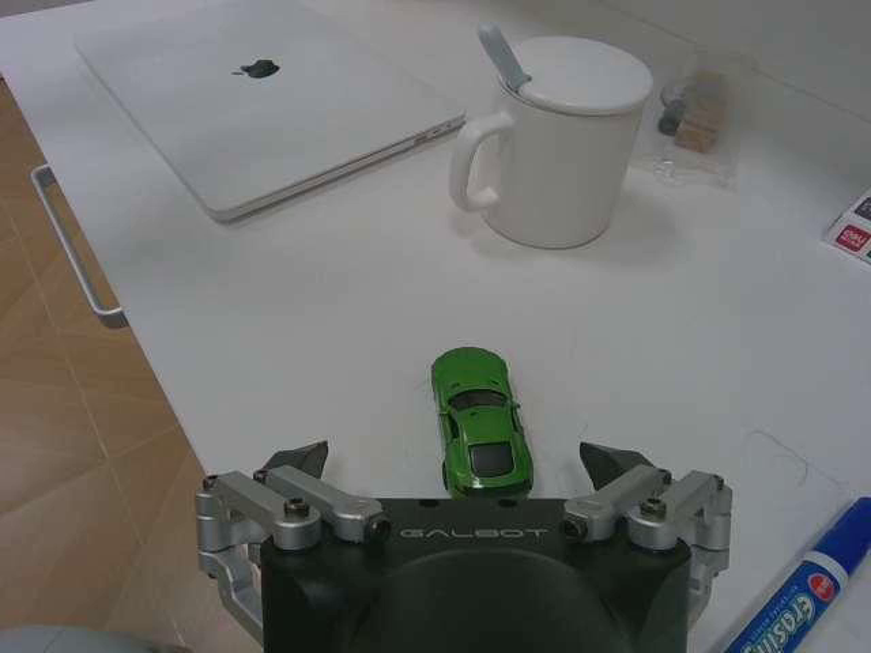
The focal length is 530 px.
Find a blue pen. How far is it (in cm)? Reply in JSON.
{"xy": [806, 584], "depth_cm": 20.5}
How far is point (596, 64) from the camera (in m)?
0.30
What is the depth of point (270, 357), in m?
0.28
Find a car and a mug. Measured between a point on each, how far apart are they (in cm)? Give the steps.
Car: pixel (479, 422), depth ≈ 23.4 cm
Mug: pixel (558, 142), depth ≈ 28.6 cm
Gap across the image ≈ 15.0 cm
Depth gap = 28.6 - 23.4 = 5.2 cm
Straight-line distance = √(gap across the image² + depth gap²) = √(15.0² + 5.2²) = 15.9 cm
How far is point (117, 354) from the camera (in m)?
1.19
